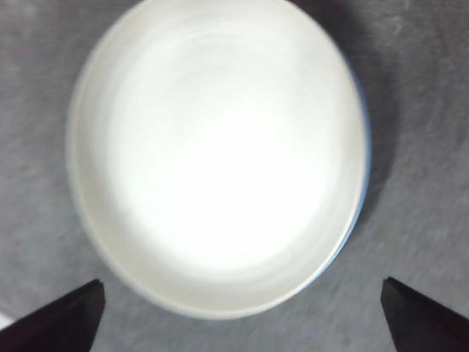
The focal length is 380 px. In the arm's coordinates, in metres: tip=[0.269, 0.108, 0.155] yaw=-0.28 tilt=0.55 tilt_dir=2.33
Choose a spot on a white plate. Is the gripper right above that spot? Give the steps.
White plate: at (219, 150)
Spot straight below the gripper: (333, 233)
Error right in the picture ≈ -0.084 m
Error up in the picture ≈ 0.049 m
Picture right, in the arm's axes = (cos(yaw), sin(yaw)) = (cos(-0.28), sin(-0.28)) = (0.961, -0.276)
Picture up, in the arm's axes = (-sin(yaw), cos(yaw)) = (0.276, 0.961)
Move = error right × picture right + error up × picture up = -0.084 × (0.961, -0.276) + 0.049 × (0.276, 0.961) = (-0.067, 0.070) m
New position = tip + move = (0.269, 0.108) + (-0.067, 0.070) = (0.202, 0.178) m
Distance to move = √((-0.067)² + 0.070²) = 0.097 m
Lined up (within 0.02 m)? 0.097 ≥ 0.02, so no
